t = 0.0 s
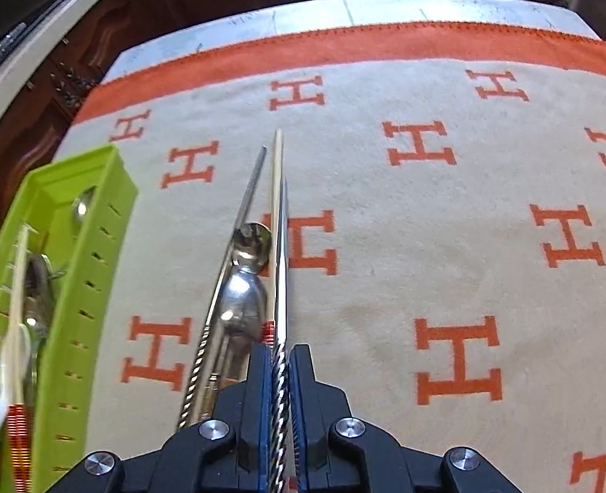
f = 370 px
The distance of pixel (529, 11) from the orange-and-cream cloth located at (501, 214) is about 0.35 m.
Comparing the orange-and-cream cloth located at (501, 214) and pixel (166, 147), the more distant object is pixel (166, 147).
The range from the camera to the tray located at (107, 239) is 0.24 m.
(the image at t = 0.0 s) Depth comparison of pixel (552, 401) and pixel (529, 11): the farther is pixel (529, 11).
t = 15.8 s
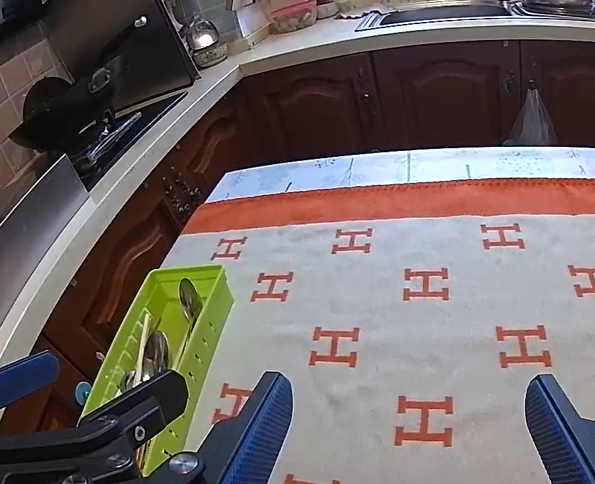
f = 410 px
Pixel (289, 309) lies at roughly 0.44 m from the camera.
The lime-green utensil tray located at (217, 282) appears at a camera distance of 0.44 m.
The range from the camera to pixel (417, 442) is 0.28 m.
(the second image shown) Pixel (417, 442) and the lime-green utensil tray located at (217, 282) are 0.26 m apart.
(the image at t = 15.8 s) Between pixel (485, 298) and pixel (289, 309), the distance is 0.21 m.
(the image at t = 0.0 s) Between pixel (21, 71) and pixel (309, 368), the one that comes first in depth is pixel (309, 368).
